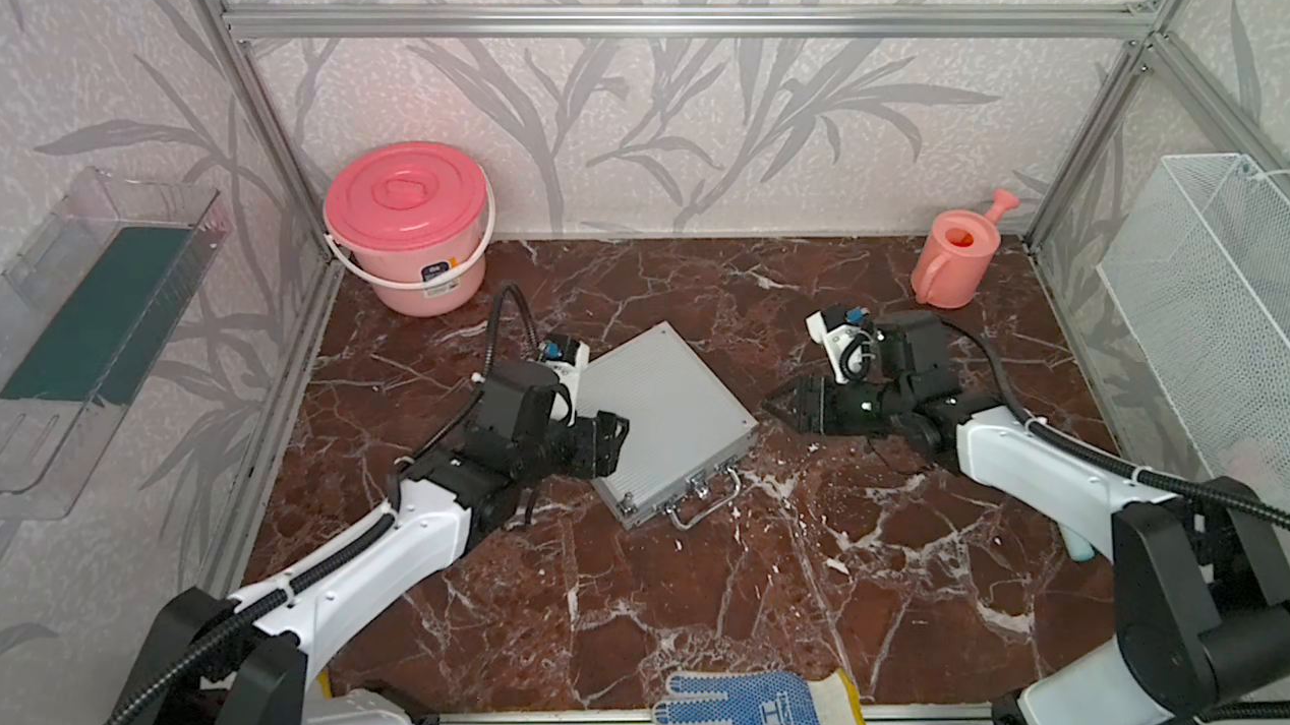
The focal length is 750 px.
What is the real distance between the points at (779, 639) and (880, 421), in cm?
27.8
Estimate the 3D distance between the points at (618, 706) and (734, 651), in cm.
13.8
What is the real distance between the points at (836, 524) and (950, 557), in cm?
13.6
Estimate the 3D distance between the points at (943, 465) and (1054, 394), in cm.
47.1
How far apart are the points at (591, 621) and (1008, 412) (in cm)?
50.4
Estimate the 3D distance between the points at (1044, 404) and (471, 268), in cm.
81.9
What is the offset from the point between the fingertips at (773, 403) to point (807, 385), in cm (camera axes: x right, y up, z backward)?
2.3, 3.0, 8.4
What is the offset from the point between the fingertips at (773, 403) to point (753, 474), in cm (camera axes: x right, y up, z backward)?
-1.4, -10.2, -7.2
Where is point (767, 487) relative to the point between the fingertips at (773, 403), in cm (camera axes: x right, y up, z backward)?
0.2, -11.6, -6.0
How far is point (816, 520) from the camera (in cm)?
92.6
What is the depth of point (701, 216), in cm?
125.1
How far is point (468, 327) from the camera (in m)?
1.120
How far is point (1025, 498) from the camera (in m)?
0.598
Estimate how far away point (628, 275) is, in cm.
119.5
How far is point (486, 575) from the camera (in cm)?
88.5
